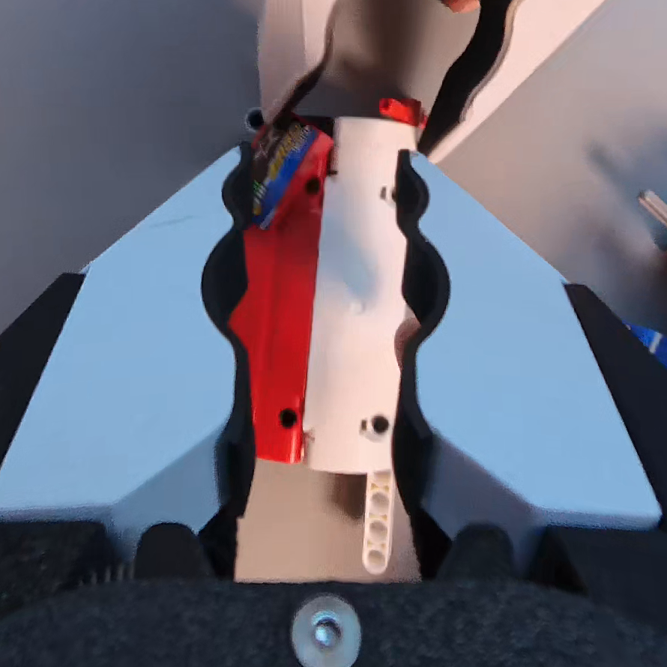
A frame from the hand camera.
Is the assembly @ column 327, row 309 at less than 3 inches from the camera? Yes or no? No.
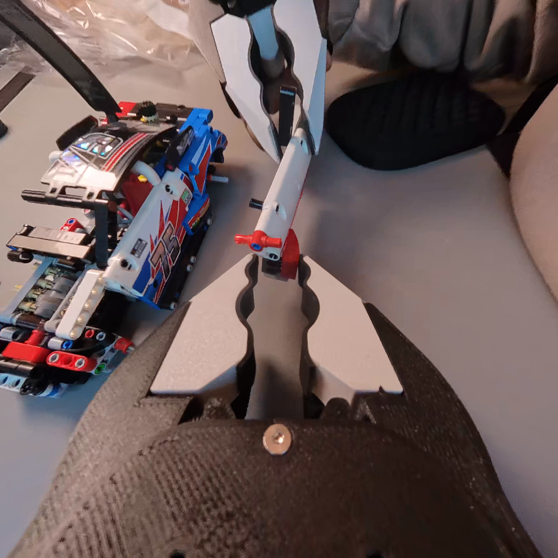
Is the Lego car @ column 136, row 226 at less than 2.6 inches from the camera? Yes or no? No.
